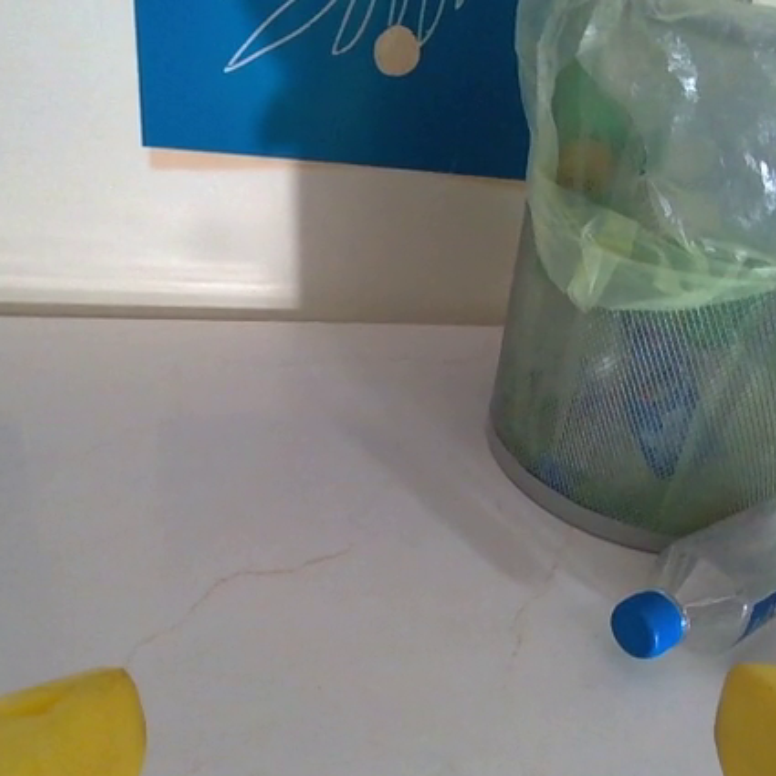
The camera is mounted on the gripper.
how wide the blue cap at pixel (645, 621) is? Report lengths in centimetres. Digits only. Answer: 3.5
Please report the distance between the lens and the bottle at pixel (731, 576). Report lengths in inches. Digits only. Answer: 14.4
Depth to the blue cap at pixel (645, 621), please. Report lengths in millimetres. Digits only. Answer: 342
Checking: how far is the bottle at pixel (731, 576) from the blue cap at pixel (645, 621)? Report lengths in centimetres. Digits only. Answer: 6.0
